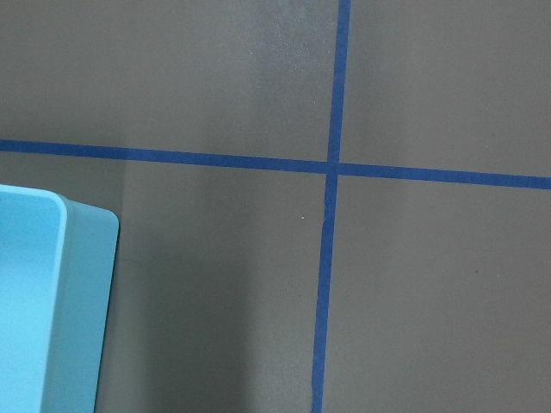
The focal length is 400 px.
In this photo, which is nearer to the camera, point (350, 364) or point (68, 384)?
point (68, 384)

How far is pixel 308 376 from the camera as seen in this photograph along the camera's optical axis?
332 mm

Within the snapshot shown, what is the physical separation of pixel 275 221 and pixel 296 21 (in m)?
0.175

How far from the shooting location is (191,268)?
33.7 centimetres

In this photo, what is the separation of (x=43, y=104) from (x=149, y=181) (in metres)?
0.116

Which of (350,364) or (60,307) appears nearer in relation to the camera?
(60,307)

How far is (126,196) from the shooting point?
34.0 cm

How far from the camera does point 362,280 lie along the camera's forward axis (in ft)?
1.099

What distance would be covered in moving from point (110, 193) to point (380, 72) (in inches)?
10.02

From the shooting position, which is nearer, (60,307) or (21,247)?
(60,307)

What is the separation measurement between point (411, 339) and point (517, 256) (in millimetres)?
113

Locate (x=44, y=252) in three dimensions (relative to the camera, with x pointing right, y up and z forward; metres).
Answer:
(-0.196, -0.040, 0.336)

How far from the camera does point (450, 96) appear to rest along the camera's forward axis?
1.117 ft

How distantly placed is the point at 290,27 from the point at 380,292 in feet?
0.787

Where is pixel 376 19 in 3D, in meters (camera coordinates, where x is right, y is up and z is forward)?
(0.087, 0.161, 0.344)

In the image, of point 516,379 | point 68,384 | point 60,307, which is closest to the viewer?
point 60,307

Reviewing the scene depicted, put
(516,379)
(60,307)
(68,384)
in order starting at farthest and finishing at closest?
(516,379) → (68,384) → (60,307)

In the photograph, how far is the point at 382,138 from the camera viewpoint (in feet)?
1.115

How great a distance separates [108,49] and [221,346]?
0.899 ft

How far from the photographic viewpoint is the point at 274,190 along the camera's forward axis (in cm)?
33.9

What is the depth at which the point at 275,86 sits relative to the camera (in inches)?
13.50

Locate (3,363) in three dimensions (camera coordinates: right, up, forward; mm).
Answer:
(-228, -133, 331)

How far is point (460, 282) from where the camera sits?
334 millimetres
